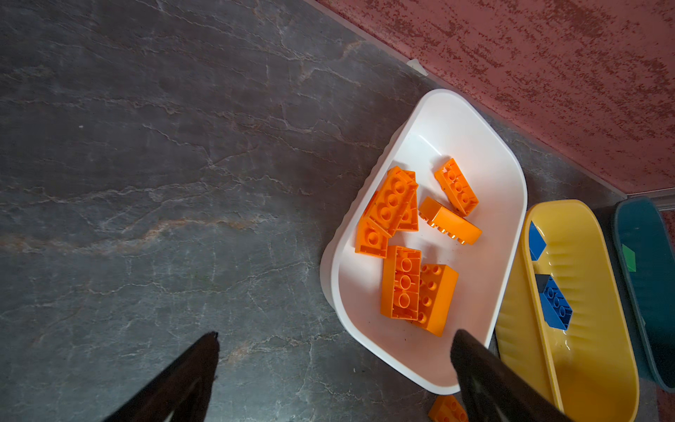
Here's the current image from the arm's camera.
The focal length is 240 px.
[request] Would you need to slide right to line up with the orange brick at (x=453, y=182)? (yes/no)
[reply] yes
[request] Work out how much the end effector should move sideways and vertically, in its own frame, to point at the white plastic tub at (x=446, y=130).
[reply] right 5.3 in / up 1.6 in
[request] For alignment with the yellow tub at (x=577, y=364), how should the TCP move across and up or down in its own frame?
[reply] right 13.4 in / down 9.4 in
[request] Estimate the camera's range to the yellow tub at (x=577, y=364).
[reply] around 13.0 in
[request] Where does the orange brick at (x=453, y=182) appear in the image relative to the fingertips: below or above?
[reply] above
